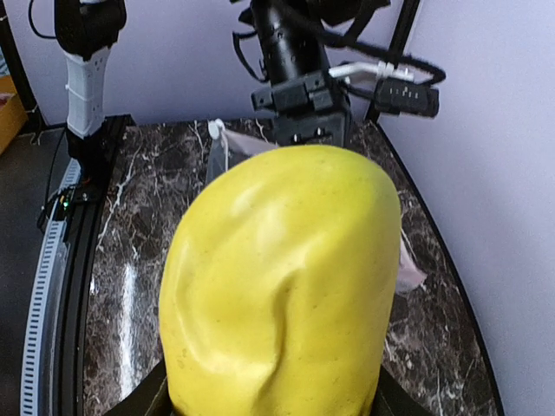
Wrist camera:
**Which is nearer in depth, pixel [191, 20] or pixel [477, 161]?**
pixel [477, 161]

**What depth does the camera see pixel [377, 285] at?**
6.1 cm

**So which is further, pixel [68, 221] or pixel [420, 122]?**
pixel [420, 122]

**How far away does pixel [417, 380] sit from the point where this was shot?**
6.5 cm

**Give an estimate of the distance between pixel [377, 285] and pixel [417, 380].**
3.5 cm

